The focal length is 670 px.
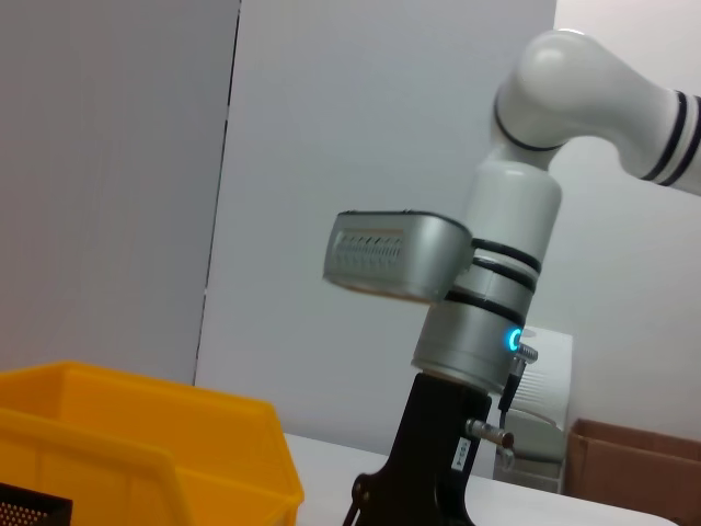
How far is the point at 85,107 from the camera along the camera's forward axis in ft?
2.069

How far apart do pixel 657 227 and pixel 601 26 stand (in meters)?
0.882

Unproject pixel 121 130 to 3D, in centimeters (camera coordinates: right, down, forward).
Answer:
(-22.7, -13.8, 68.7)

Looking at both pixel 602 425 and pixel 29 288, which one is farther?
pixel 602 425

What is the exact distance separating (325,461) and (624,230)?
2521 millimetres

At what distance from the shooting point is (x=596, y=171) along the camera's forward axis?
9.636 feet

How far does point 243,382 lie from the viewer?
2.957ft

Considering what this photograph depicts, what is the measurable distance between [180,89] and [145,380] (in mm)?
397

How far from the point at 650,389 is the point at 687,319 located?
34.1 cm

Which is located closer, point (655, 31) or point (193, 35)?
point (193, 35)

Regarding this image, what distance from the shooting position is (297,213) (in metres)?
0.882

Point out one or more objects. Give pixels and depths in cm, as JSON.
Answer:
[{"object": "trash can", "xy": [142, 449], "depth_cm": 36.5}]

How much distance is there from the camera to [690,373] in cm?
288.4

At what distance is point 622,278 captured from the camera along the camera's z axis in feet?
9.620

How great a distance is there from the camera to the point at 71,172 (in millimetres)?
622

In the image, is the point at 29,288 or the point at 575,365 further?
the point at 575,365

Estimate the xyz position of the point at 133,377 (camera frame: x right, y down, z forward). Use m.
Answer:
(-0.165, 0.088, 0.528)

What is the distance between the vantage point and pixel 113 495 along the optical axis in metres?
0.376
